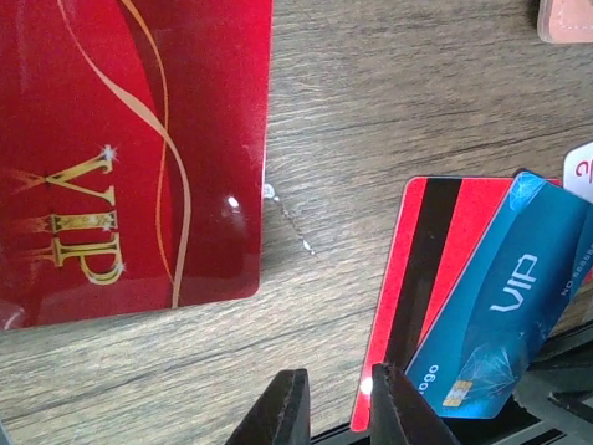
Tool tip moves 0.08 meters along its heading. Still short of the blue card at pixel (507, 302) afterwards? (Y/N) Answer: N
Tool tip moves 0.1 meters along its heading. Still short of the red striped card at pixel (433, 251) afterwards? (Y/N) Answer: N
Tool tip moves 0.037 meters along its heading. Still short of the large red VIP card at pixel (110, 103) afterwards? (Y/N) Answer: N
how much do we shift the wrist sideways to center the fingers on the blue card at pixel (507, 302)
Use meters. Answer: For the blue card at pixel (507, 302): 0.053 meters right.
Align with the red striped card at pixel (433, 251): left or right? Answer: Confirmed: right.
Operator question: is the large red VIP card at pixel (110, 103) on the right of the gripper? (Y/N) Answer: N
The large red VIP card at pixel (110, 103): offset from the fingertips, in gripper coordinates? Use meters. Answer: Measured from the fingertips in the gripper's frame, the large red VIP card at pixel (110, 103) lies 0.041 meters left, 0.054 meters up and 0.015 meters forward.
